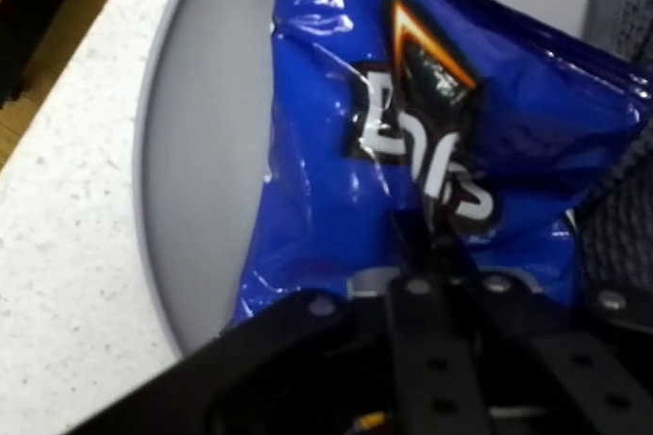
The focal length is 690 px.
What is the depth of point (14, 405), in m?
0.243
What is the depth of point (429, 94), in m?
0.151
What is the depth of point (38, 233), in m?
0.227
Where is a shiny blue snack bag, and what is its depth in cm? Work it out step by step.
Location: (452, 111)
Edge pixels: (272, 116), (641, 127)
Size in pixels = √((641 − 272)² + (127 − 116)²) = 369 px
Actual size ≈ 8.1 cm
Depth = focal length × actual size ÷ size in pixels = 690 × 8.1 ÷ 369 = 15.1 cm
